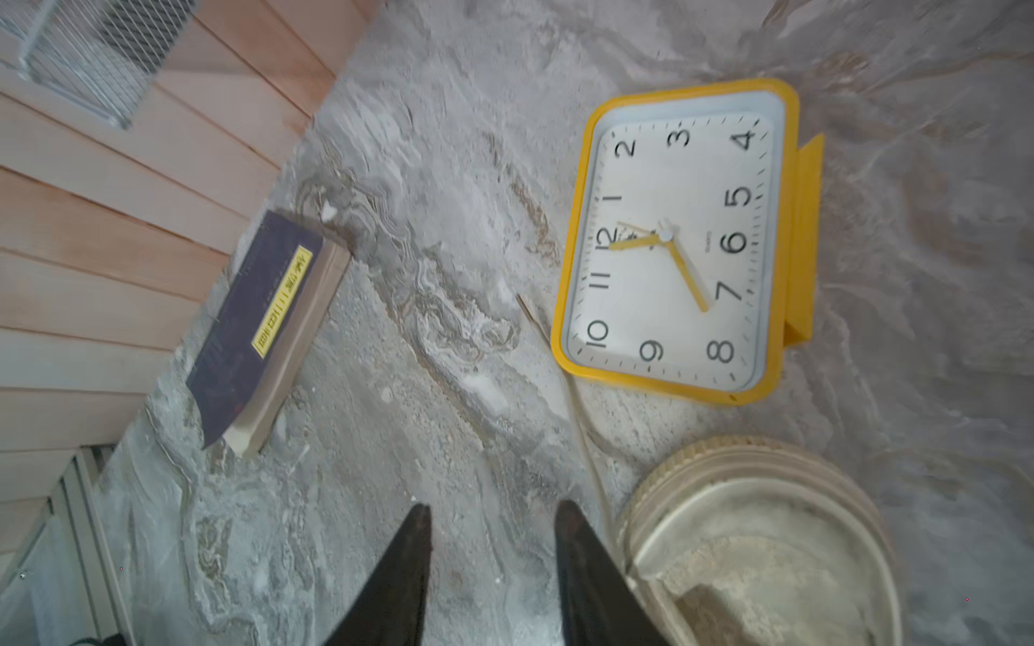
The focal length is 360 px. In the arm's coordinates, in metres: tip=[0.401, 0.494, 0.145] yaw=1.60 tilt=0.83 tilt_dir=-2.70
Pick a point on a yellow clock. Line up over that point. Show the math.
Yellow clock: pixel (677, 240)
Going straight down, the gripper lands at: (586, 473)
Error right in the image ≈ 0.058 m
Error up in the image ≈ 0.107 m
Image right, in the arm's axes = (cos(yaw), sin(yaw)) = (cos(1.60), sin(1.60)) = (-0.029, 1.000)
Image up, in the arm's axes = (-sin(yaw), cos(yaw)) = (-1.000, -0.029)
Move = error right * image right + error up * image up = 0.058 * (-0.029, 1.000) + 0.107 * (-1.000, -0.029) = (-0.109, 0.055) m
New position = tip + move = (0.401, 0.494) + (-0.109, 0.055) = (0.292, 0.549) m
Distance to move = sqrt((-0.109)^2 + 0.055^2) = 0.122 m
Lined up already (within 0.02 m)? 0.122 >= 0.02, so no
